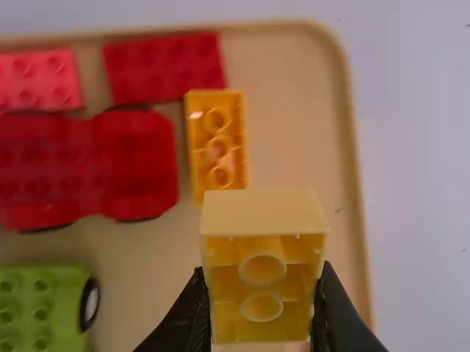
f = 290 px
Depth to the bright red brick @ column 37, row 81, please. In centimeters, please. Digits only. 14.9
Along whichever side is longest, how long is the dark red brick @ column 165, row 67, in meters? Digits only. 0.063
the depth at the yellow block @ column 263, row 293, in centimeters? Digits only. 7.2
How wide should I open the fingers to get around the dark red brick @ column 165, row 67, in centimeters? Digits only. 3.8
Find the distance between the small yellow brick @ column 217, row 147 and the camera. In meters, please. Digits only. 0.164
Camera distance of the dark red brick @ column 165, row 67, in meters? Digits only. 0.157
